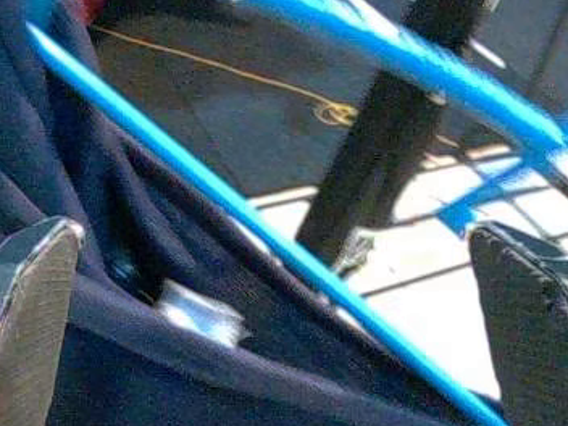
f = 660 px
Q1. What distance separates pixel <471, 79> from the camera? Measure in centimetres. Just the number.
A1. 14

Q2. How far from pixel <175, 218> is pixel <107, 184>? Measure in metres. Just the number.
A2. 0.02

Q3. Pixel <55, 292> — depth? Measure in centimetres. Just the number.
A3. 9

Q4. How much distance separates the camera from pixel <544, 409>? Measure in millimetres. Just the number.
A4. 89

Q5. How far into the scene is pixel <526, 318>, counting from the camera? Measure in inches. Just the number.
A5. 4

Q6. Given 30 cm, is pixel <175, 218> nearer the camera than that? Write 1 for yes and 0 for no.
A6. 1

